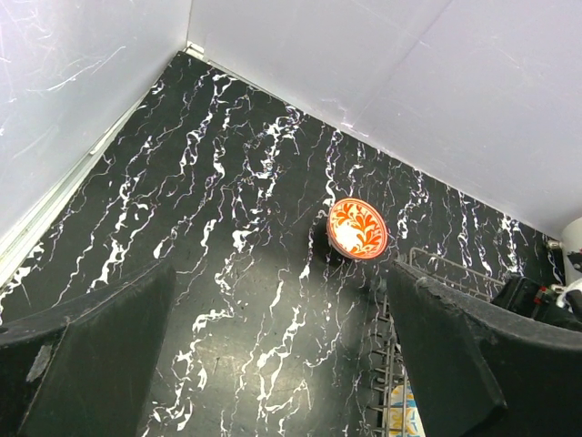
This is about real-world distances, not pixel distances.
point-to-point distance the spot at [159, 250]–the spot at [87, 15]: 12.6 inches.
the spot at [306, 333] range from camera: 22.2 inches.
nearest to cam (the spot at [87, 15]|the spot at [533, 150]): The spot at [87, 15].
